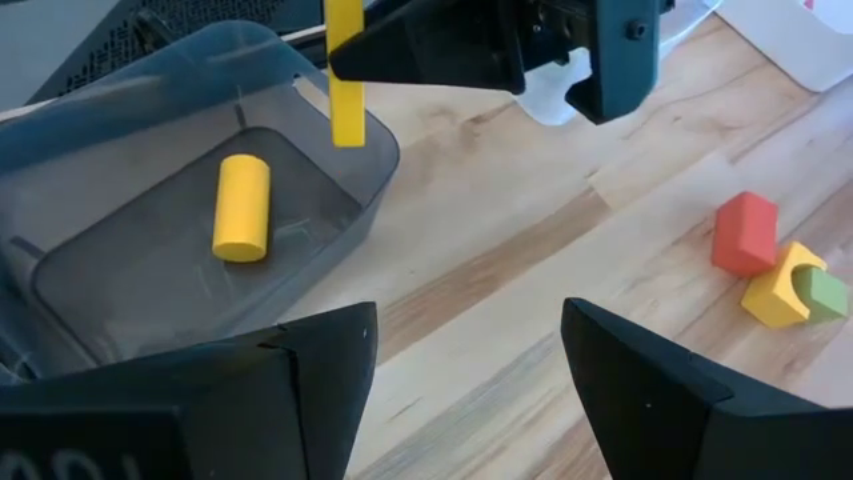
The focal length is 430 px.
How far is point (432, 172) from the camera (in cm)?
33.2
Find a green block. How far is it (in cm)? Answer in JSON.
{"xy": [821, 291], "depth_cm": 32.0}
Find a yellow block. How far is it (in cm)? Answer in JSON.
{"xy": [771, 300], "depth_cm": 31.9}
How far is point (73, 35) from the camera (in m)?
0.667
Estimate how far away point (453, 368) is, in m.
0.275
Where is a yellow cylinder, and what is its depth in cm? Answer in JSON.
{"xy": [241, 226], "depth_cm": 25.4}
